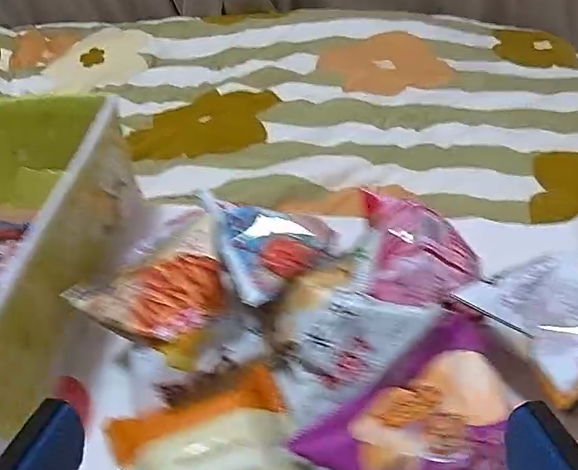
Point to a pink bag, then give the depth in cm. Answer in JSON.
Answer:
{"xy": [420, 246], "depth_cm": 32.5}

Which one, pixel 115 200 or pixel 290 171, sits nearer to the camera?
pixel 115 200

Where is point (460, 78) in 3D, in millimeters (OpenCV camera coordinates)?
(351, -326, 977)

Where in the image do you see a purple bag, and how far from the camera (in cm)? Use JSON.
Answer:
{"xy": [420, 436], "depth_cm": 23.9}

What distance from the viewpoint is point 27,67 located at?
115.9 cm

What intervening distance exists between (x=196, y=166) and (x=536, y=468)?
785 mm

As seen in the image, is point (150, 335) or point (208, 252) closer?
point (150, 335)

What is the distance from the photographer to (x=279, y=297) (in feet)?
1.03

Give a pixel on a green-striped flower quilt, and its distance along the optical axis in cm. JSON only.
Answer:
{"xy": [373, 95], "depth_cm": 95.1}

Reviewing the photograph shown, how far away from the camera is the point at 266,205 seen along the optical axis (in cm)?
73.7

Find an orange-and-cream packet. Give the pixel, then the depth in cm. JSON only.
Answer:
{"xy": [215, 452], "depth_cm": 26.1}

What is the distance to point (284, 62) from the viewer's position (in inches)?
41.65

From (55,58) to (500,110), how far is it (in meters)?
1.05

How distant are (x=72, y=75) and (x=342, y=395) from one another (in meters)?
1.08

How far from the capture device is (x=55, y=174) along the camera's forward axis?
18.80 inches

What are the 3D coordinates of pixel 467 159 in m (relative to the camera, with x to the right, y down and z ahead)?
(0.291, -0.126, 0.796)

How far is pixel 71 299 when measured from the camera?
32.3 cm

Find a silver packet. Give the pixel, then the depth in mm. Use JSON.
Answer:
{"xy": [563, 312], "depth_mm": 277}

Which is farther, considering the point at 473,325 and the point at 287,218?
the point at 287,218

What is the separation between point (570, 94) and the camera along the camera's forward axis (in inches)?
35.71

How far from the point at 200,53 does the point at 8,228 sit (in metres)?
0.87

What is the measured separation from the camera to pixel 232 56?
1.11 meters
